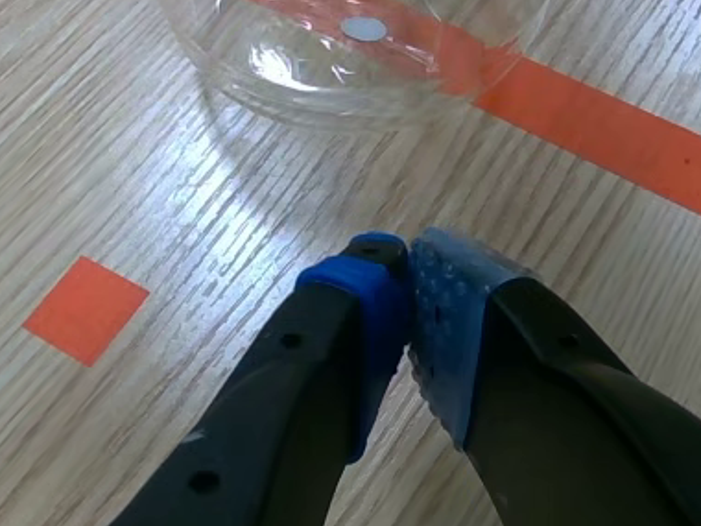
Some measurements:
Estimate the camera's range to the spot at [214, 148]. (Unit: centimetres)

In this image, the depth of the spot at [214, 148] is roughly 17.4 centimetres.

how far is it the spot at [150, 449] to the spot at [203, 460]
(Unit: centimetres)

Measured point to point, the spot at [150, 449] and the spot at [203, 460] are 7.9 centimetres apart.

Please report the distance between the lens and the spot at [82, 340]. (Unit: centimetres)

From the lens, the spot at [82, 340] is about 15.5 centimetres away.

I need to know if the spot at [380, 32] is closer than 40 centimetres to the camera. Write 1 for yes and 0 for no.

1

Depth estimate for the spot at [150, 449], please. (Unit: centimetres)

Measured from the camera, the spot at [150, 449] is 14.4 centimetres away.

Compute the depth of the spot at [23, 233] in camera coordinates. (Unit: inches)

From where the picture was taken, the spot at [23, 233] is about 6.6 inches away.

